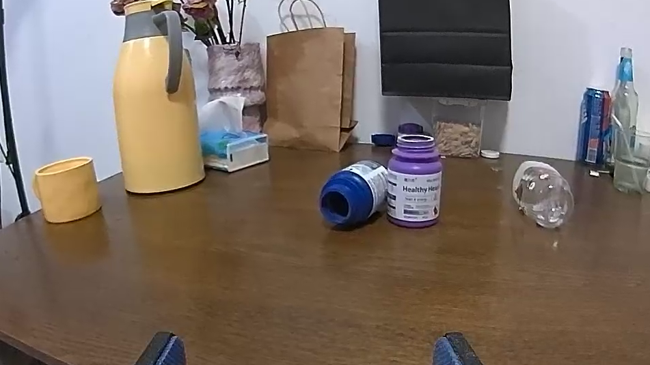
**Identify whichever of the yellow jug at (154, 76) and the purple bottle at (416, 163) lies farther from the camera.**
The yellow jug.

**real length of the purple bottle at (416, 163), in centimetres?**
10.5 centimetres.

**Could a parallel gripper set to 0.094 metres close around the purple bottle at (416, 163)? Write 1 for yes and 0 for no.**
1

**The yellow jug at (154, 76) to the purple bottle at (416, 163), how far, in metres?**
0.397 metres.

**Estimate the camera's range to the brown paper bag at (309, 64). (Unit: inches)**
33.3 inches.

